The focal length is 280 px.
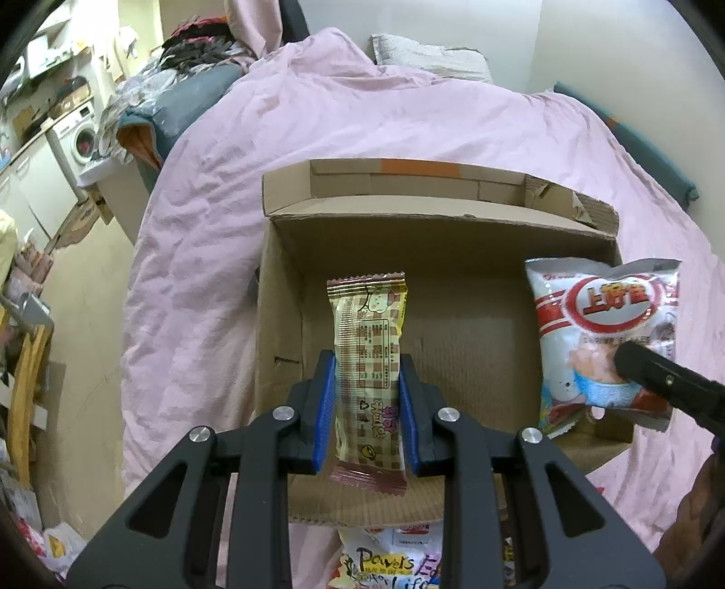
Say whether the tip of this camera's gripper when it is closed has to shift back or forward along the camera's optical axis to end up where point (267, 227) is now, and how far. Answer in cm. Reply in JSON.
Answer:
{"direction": "forward", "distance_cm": 2.5}

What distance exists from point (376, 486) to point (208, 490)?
2.90 inches

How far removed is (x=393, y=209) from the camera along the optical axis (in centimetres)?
16.9

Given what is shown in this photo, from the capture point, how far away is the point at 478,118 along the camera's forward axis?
2.024ft

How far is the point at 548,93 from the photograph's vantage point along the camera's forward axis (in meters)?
0.756

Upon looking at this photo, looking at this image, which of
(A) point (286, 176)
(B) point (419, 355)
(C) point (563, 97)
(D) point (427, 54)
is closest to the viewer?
(A) point (286, 176)

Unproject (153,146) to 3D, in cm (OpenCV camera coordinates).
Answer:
(-28.4, -19.6, 25.8)

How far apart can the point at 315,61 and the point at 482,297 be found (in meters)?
0.781

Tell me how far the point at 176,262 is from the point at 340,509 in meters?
0.310

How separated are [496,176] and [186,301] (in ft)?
1.338

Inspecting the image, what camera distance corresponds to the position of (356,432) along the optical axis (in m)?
0.103

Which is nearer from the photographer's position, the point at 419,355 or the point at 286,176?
the point at 286,176

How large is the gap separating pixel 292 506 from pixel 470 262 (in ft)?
0.737

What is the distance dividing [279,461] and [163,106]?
0.437 meters

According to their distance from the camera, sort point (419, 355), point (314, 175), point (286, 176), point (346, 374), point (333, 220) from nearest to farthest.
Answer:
point (346, 374), point (333, 220), point (286, 176), point (419, 355), point (314, 175)

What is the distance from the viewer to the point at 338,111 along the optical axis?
1.863ft

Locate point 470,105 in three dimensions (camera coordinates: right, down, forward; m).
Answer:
(0.314, -0.549, 0.651)

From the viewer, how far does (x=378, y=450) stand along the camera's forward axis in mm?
99

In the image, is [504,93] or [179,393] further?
[504,93]

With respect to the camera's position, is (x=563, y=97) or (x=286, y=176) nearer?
(x=286, y=176)

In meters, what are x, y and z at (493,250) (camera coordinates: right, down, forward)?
(0.100, -0.031, 0.200)

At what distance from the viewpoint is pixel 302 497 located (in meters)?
0.139

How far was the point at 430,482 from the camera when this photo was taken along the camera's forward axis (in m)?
0.164

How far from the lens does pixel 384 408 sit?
0.102 metres

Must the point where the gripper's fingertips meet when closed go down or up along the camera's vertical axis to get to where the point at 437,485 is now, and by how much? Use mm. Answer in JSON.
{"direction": "down", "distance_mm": 102}

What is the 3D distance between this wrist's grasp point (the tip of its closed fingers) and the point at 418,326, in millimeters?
123

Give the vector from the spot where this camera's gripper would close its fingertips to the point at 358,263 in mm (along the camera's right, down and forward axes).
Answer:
(-5, -57, 94)
